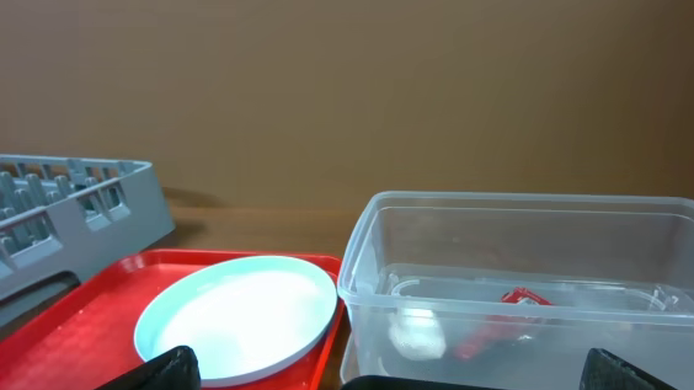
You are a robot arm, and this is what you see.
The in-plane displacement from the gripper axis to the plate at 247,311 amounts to 5.7 inches to the left and 7.0 inches down.
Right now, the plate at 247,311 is 13.4 inches from the gripper tips.
